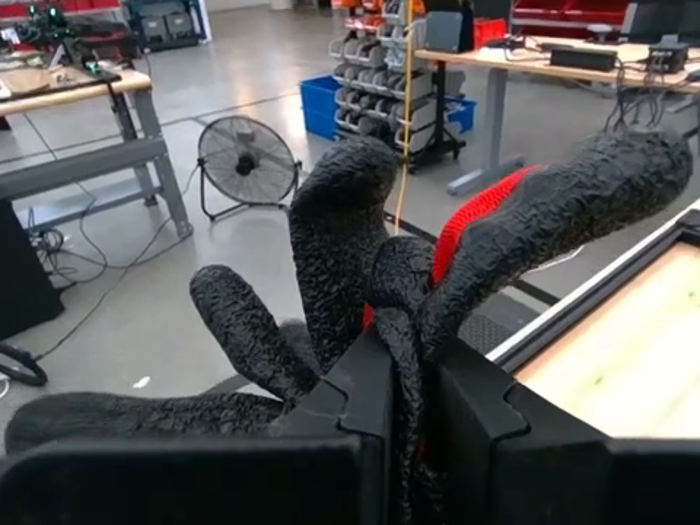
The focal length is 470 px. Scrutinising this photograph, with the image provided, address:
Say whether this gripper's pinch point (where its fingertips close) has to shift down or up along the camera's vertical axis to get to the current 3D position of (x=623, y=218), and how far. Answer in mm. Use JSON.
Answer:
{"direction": "up", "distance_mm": 28}

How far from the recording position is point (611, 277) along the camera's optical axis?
62.2cm

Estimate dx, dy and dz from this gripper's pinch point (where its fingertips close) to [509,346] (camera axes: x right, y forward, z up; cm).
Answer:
(16.7, 41.8, -7.5)

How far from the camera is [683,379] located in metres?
0.481

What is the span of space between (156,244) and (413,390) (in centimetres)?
274.4

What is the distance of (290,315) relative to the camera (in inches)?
79.87

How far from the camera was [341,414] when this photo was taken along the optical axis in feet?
0.213

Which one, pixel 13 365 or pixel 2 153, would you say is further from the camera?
pixel 2 153

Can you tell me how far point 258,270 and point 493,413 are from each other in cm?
232.4

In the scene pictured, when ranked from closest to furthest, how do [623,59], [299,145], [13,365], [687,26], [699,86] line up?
[699,86] < [13,365] < [623,59] < [687,26] < [299,145]

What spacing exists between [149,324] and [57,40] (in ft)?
4.831

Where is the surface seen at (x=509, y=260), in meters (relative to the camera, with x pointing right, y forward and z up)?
(0.028, 0.083, 0.000)

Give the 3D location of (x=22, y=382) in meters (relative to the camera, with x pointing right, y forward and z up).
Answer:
(-1.233, 1.795, -0.453)

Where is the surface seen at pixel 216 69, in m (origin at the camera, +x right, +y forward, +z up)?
(-1.565, 5.593, 2.271)

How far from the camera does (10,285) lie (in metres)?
1.953

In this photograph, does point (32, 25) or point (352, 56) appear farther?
point (352, 56)

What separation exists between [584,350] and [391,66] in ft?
9.034

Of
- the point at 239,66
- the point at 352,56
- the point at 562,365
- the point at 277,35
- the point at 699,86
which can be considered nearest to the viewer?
the point at 562,365

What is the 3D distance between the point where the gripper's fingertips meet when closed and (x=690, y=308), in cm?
62.4

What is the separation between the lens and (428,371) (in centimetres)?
8.6

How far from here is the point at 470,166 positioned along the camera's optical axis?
10.526 feet

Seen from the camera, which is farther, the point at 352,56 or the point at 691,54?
the point at 352,56

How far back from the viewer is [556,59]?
6.871ft

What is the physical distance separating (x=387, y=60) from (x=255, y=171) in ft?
3.609

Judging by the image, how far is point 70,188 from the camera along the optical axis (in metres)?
2.850

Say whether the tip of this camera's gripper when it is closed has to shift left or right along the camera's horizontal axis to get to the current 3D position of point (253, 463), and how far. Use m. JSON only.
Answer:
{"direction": "left", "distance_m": 0.021}

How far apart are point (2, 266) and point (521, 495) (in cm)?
233.4
